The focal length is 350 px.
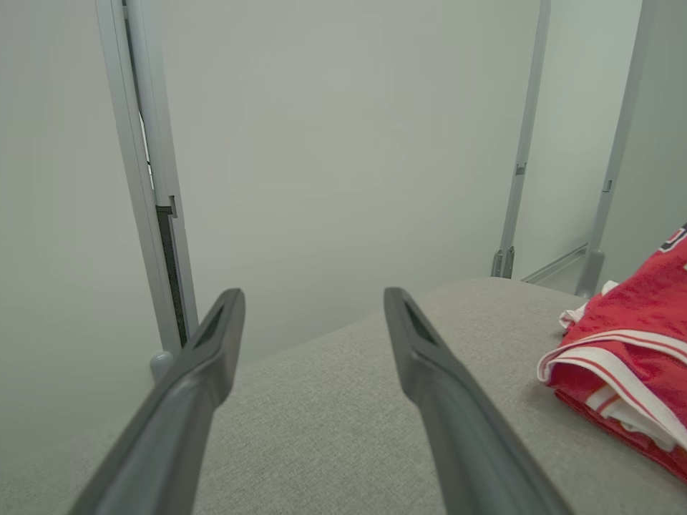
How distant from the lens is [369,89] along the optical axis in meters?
0.722

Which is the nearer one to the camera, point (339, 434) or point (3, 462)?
point (339, 434)

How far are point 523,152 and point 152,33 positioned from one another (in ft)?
3.314

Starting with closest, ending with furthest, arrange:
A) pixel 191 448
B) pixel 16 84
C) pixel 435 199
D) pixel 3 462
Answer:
pixel 191 448 < pixel 16 84 < pixel 3 462 < pixel 435 199

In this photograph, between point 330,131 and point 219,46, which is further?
point 330,131

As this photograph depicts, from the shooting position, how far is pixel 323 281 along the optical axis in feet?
2.552

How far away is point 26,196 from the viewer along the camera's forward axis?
16.61 inches

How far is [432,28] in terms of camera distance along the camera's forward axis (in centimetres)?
78.0

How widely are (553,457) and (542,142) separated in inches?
43.56

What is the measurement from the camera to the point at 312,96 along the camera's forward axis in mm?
648

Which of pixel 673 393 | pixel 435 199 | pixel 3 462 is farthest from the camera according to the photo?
pixel 435 199

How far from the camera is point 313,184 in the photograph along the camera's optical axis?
0.699 metres

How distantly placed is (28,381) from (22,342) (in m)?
0.063

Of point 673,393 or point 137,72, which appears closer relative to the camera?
point 673,393

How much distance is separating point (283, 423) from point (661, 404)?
273 millimetres

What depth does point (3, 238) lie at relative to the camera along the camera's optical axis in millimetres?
415

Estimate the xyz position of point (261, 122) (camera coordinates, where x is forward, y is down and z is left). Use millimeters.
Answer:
(601, -232, 140)

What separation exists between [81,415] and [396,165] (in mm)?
781

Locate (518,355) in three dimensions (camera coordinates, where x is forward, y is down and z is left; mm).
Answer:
(383, 107, -190)

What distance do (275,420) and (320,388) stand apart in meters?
0.055

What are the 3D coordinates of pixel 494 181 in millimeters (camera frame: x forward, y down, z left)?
(1095, -232, -461)

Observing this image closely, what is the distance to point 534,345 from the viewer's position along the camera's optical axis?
40.4 centimetres

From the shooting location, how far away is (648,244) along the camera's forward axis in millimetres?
962
